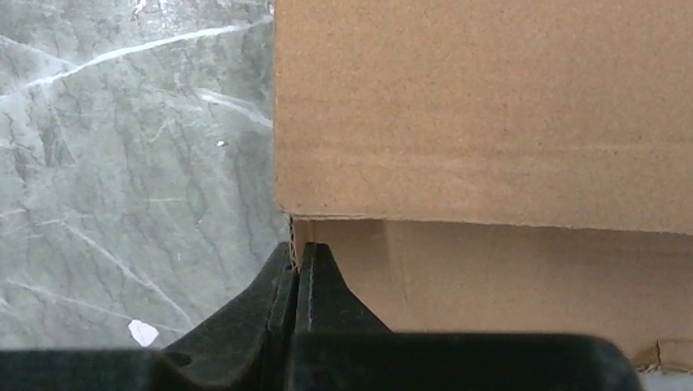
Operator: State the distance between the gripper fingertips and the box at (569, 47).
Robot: 8.3 cm from the fingertips.
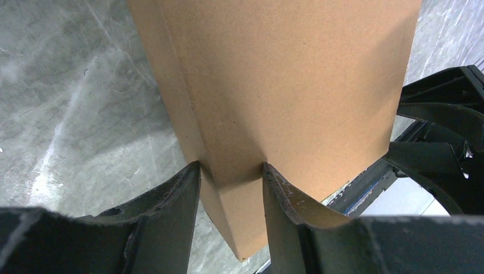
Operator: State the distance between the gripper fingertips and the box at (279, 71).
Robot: 6.2 cm from the fingertips.
